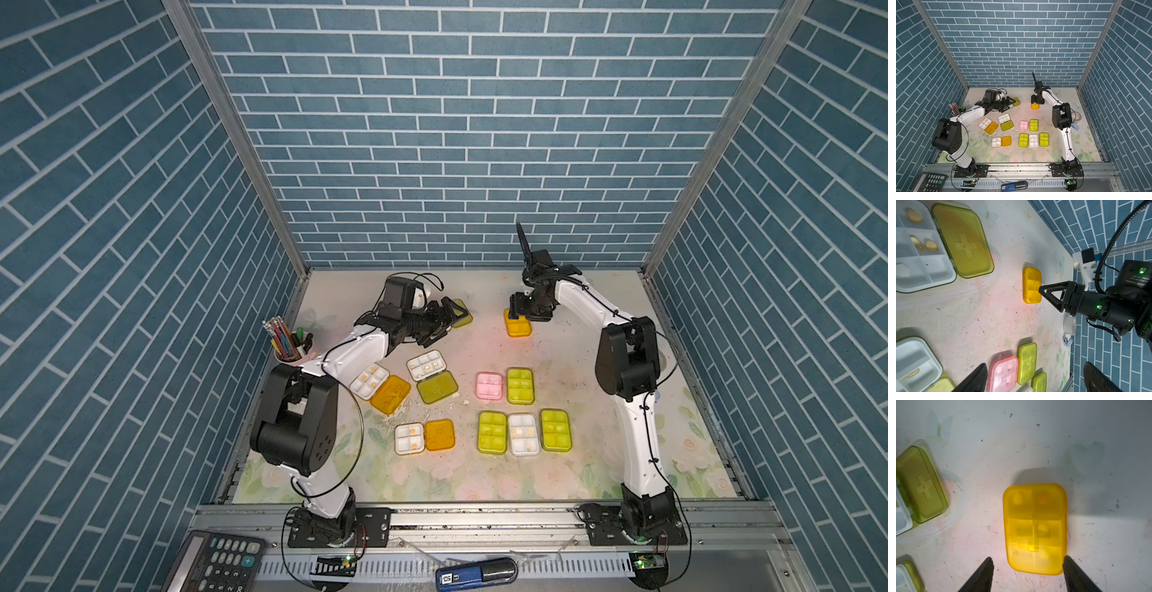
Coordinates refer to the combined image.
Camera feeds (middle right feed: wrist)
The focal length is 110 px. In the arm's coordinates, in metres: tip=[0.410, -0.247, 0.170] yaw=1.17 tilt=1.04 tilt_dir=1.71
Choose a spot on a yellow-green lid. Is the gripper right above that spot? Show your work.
Yellow-green lid: pixel (963, 241)
Spot straight below the gripper: (960, 334)
Error right in the picture ≈ 0.005 m
Error up in the picture ≈ 0.148 m
Picture right, in the arm's axes = (cos(yaw), sin(yaw)) = (cos(1.17), sin(1.17)) = (0.390, 0.921)
Picture up, in the arm's axes = (-sin(yaw), cos(yaw)) = (-0.921, 0.390)
Move = error right × picture right + error up × picture up = 0.005 × (0.390, 0.921) + 0.148 × (-0.921, 0.390) = (-0.134, 0.062) m
Target = tip + move = (0.410, -0.247) + (-0.134, 0.062) = (0.276, -0.185) m
Distance to move = √((-0.134)² + 0.062²) = 0.148 m
Lined up (within 0.02 m)? 0.148 ≥ 0.02, so no
